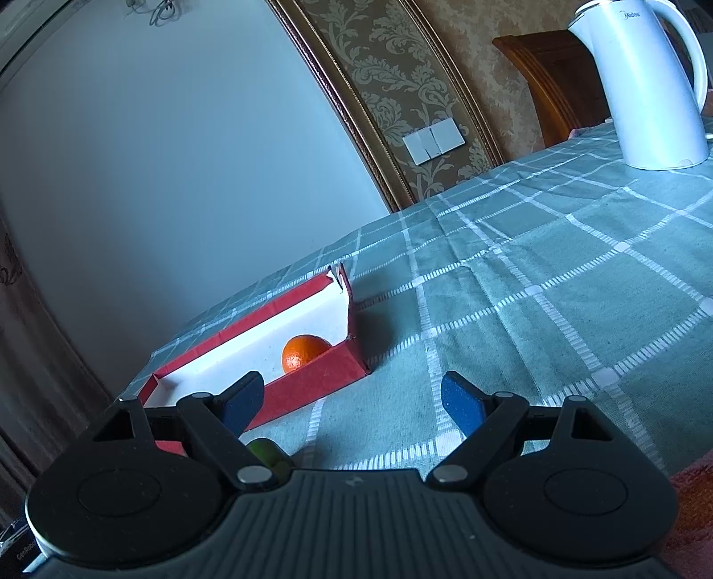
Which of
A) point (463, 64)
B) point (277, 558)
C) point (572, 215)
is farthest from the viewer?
point (463, 64)

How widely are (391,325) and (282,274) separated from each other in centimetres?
47.8

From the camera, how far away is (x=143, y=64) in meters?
0.70

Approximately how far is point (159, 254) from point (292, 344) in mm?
866

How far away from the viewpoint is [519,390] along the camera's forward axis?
157 millimetres

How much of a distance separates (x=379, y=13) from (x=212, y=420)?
42.49 inches

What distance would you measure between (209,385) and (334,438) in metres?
0.23

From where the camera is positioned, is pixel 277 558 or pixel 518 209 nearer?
pixel 277 558

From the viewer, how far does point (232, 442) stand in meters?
0.07

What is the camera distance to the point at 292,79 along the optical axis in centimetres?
80.1

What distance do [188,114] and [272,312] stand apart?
77.8cm

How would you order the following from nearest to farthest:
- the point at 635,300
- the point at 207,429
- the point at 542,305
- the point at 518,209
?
the point at 207,429 → the point at 635,300 → the point at 542,305 → the point at 518,209

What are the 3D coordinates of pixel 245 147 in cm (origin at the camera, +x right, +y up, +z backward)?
(-30.6, 43.0, -84.8)

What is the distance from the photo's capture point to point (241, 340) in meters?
0.41

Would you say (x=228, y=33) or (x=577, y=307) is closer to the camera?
(x=577, y=307)

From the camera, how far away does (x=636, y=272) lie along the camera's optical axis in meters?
0.17

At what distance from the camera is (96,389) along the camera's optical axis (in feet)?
3.08

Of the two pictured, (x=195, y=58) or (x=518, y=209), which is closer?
(x=518, y=209)

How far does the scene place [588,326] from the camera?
0.16 meters

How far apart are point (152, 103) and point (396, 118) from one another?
2.439ft

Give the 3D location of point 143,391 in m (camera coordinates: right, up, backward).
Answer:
(-0.289, -0.129, -0.383)

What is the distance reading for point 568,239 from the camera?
25.5 cm

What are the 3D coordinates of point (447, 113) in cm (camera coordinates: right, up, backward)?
(27.3, 53.1, -83.0)
